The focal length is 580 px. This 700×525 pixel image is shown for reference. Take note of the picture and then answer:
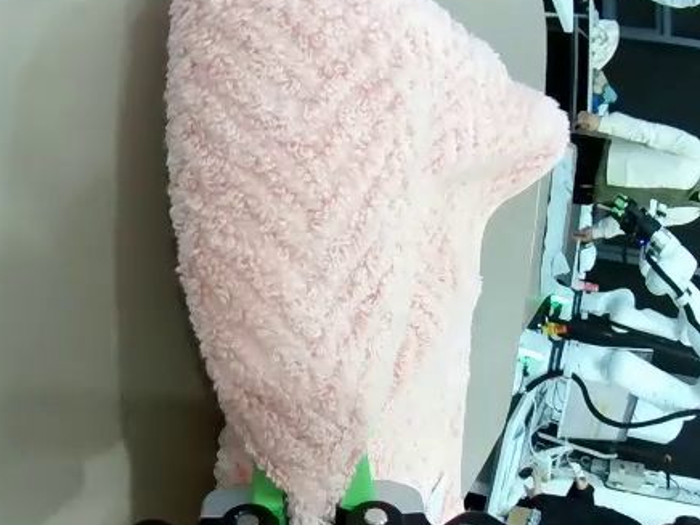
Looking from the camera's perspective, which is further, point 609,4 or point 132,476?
point 609,4

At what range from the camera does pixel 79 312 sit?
122 mm

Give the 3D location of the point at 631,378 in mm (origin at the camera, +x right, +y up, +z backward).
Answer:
(881, -347, -1645)

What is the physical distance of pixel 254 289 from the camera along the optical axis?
0.111 meters

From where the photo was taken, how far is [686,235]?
3.842 m

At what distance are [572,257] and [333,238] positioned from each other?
2596 mm

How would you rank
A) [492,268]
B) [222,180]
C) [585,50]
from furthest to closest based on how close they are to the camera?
[585,50] > [492,268] > [222,180]

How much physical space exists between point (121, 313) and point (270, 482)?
5.6 centimetres

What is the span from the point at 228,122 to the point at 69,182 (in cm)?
3.9

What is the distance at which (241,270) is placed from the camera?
0.111 metres

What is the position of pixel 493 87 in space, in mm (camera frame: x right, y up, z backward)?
(44, 53, -168)

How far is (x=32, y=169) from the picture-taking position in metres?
0.106

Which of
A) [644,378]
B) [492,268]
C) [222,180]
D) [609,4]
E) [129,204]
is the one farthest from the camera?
[609,4]

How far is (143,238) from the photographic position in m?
0.139

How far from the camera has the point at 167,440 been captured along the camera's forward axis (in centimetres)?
15.6

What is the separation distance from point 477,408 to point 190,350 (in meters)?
0.469

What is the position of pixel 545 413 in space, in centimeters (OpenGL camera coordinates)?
(94.3, -71.2, -262.6)

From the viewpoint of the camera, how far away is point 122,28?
12.1 cm

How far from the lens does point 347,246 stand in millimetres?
115

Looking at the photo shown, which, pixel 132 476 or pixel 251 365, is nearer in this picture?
pixel 251 365

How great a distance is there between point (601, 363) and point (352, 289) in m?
1.795

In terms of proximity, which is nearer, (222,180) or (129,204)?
(222,180)

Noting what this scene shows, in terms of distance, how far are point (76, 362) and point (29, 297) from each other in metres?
0.021
